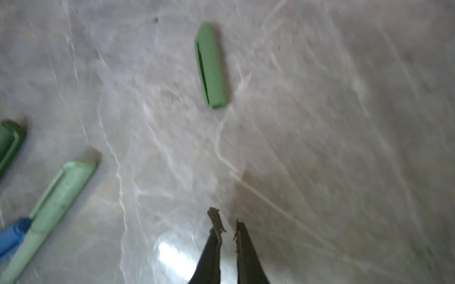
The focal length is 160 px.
1. In gripper-forward terms, how far away is the loose dark green pen cap @ (211, 65) from the tips? A rough figure will do.
Ignoring sideways offset, the loose dark green pen cap @ (211, 65) is ahead of the fingertips along the approach axis by 6 cm.
2. Give me the in-plane correction for aiming the gripper at the loose dark green pen cap @ (211, 65). A rough figure will do.
To aim the arm at the loose dark green pen cap @ (211, 65), jog it 1 cm to the left and 8 cm up.
